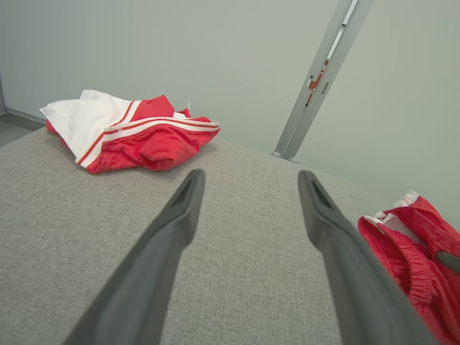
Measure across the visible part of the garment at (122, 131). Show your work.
Actual size ~ 23.7 cm
Edges: (50, 131), (218, 131)
Size in pixels = 218 - 50 = 168 px
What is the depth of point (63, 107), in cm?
29.1
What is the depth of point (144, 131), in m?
0.290
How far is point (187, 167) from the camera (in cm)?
33.2
